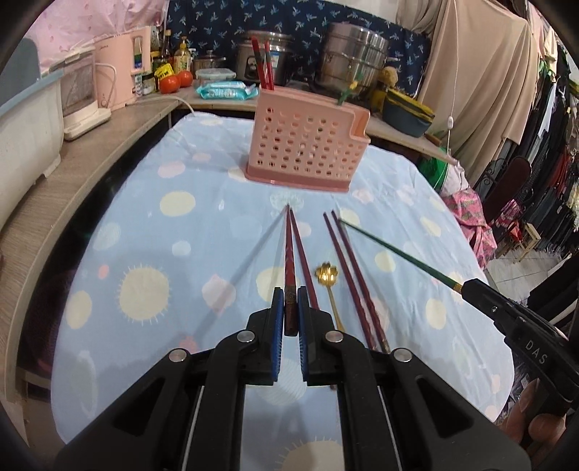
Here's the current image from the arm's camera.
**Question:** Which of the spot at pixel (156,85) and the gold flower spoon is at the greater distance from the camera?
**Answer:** the spot at pixel (156,85)

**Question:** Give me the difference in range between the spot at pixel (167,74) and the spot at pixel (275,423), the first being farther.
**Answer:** approximately 51.4 cm

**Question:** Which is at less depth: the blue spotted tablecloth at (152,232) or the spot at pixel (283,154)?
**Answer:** the blue spotted tablecloth at (152,232)

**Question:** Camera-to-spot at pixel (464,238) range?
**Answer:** approximately 39.6 cm

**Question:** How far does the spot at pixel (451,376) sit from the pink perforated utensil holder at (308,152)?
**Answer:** approximately 37.8 cm

